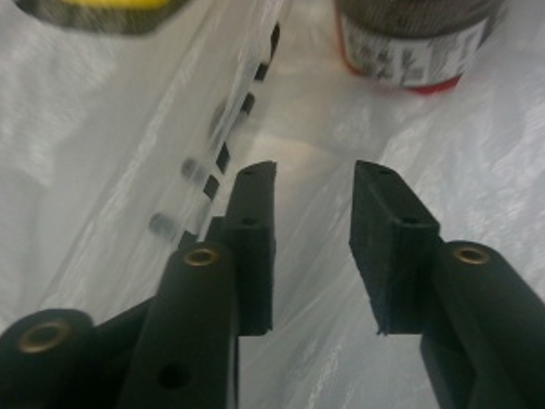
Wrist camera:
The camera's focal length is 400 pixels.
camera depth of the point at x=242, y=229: 3.1 inches
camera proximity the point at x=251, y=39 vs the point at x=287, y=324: the point at x=287, y=324
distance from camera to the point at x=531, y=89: 5.8 inches
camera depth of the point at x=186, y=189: 7.0 inches
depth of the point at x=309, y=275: 5.9 inches
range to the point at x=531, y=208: 5.3 inches
